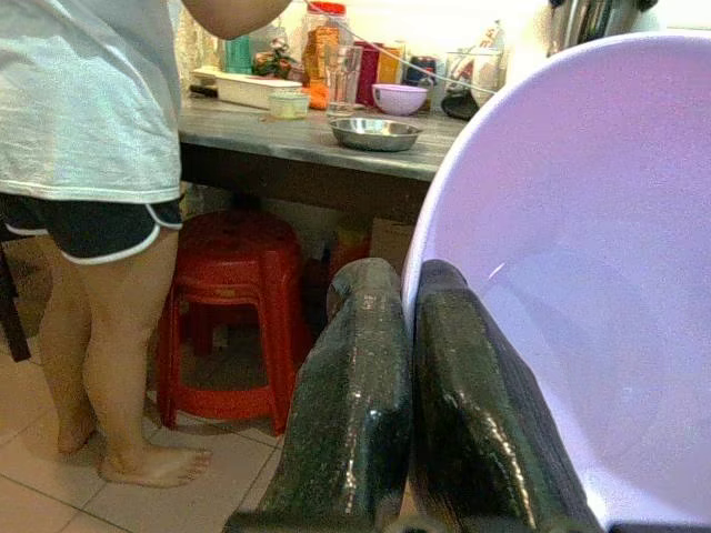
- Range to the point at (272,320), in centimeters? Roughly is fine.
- about 100 cm
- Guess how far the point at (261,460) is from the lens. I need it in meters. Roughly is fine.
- about 1.05 m
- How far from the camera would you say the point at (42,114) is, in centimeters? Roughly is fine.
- about 57 cm
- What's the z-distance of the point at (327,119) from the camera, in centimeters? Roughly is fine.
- about 99 cm
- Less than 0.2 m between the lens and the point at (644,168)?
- yes
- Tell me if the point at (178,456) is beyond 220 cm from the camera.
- no
